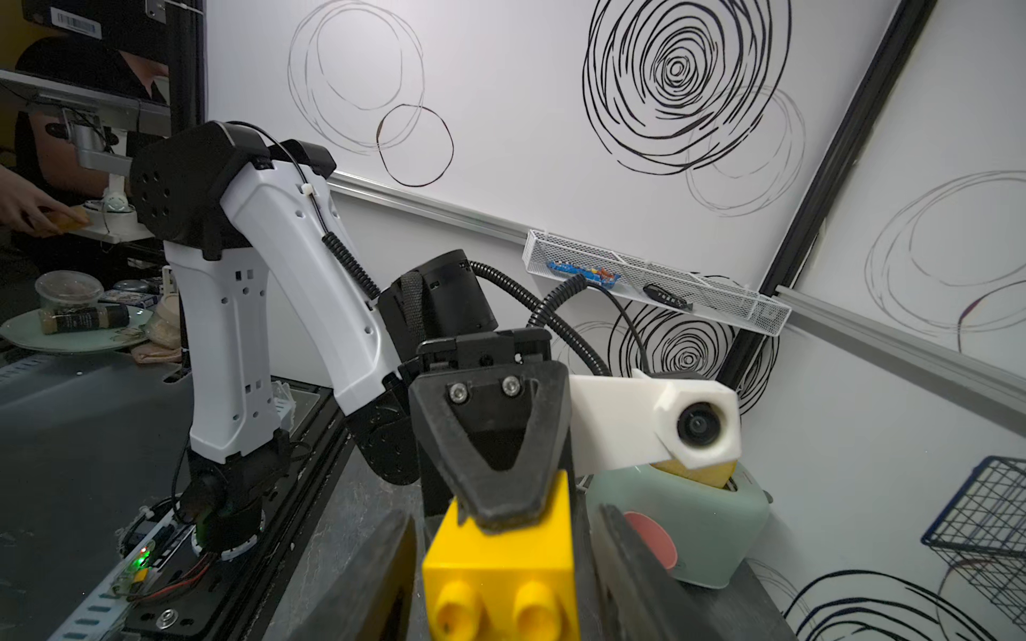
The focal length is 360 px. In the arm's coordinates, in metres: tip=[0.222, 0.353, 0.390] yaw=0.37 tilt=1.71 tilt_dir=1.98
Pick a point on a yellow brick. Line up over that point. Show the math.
Yellow brick: at (499, 559)
Where the gripper would land: (505, 523)
Gap right in the picture ≈ -0.004 m
Gap up in the picture ≈ -0.019 m
Picture right, in the arm's axes = (cos(yaw), sin(yaw)) = (cos(0.37), sin(0.37)) = (0.932, 0.362)
Picture up, in the arm's axes = (-sin(yaw), cos(yaw)) = (-0.362, 0.932)
Move = gap right * picture right + gap up * picture up = -0.004 * (0.932, 0.362) + (-0.019) * (-0.362, 0.932) = (0.003, -0.019) m
Goal = tip + move = (0.222, 0.353) + (0.003, -0.019) = (0.225, 0.334) m
Distance to move = sqrt(0.003^2 + (-0.019)^2) = 0.019 m
Already lined up (within 0.02 m)? 0.019 < 0.02, so yes
